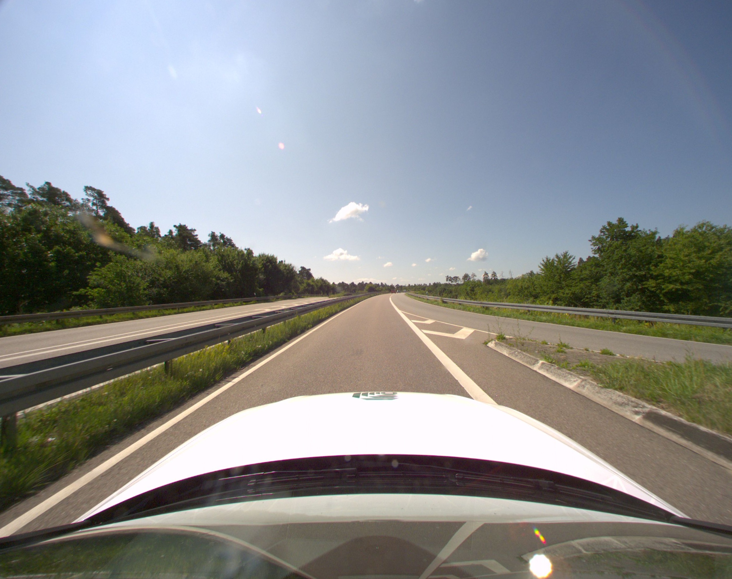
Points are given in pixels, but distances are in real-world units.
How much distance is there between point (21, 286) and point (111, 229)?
986 centimetres

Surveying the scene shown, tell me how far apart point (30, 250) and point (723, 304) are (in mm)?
50605

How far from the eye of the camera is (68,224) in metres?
27.4

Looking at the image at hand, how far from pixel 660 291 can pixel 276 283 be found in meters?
50.4

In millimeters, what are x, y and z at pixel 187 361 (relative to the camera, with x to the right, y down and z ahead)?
(-3328, 1314, 4949)

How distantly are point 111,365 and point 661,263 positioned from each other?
34.2 meters

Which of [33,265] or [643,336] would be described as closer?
[643,336]

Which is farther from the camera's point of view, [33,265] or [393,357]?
[33,265]

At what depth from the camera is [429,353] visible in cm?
636

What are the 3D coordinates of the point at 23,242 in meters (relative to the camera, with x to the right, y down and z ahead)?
(-28.49, -3.64, 22.41)

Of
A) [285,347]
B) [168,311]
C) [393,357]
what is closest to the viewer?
[393,357]

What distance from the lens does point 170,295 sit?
27.1 m

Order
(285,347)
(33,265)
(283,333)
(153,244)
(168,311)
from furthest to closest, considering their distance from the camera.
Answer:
(153,244) > (33,265) > (168,311) > (283,333) > (285,347)

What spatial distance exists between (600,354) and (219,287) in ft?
117

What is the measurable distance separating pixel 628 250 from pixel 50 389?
32.4 m

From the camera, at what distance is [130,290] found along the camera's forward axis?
2065cm

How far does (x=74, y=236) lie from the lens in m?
25.8

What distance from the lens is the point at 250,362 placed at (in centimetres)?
578

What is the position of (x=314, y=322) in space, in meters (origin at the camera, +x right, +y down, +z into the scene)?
(-2.61, 1.55, 12.62)

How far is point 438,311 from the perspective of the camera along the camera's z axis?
19.1m

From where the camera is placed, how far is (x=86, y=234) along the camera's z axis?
26.4 meters

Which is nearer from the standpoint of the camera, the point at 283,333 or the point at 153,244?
the point at 283,333

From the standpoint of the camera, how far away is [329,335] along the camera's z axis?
30.0 ft
